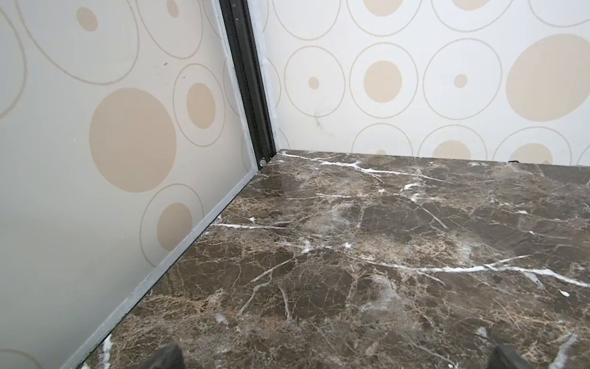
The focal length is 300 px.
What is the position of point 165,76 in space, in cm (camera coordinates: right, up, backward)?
(-15.1, 12.0, -38.7)

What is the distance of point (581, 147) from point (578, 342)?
320 mm

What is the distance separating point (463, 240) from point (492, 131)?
0.727 feet

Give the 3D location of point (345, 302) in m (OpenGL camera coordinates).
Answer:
(0.044, -0.094, -0.252)

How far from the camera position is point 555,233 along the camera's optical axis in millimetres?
270

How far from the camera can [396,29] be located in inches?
16.16

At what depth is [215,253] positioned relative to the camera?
33.5 centimetres

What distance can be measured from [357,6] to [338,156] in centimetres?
20.0

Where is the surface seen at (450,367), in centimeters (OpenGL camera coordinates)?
(10.7, -11.8, -19.3)

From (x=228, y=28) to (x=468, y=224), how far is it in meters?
0.418

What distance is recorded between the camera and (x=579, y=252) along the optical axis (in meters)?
0.245

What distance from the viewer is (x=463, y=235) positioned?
29.0cm

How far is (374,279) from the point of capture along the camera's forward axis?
0.266m

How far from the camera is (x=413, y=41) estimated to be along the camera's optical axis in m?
0.408

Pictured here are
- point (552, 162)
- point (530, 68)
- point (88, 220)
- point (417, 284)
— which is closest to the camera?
point (417, 284)

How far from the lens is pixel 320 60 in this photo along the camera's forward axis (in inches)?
18.58

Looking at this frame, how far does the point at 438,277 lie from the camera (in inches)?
9.98

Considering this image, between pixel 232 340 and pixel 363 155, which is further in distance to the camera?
pixel 363 155

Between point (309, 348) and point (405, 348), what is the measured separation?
0.071 m

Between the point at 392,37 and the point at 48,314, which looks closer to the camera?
the point at 48,314

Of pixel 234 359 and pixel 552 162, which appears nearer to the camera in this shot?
pixel 234 359

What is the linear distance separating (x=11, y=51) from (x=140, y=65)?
0.365ft

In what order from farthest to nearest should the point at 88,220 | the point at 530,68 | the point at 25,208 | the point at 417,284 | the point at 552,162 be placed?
the point at 552,162 > the point at 530,68 > the point at 88,220 > the point at 25,208 > the point at 417,284
